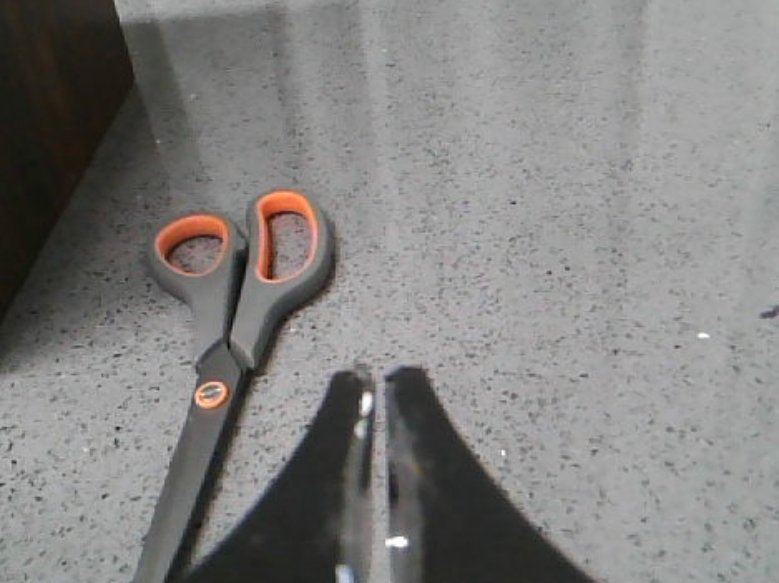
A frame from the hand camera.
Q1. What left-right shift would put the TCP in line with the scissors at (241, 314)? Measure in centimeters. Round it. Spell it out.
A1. Left by five centimetres

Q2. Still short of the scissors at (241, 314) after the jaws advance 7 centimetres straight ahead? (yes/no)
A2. Yes

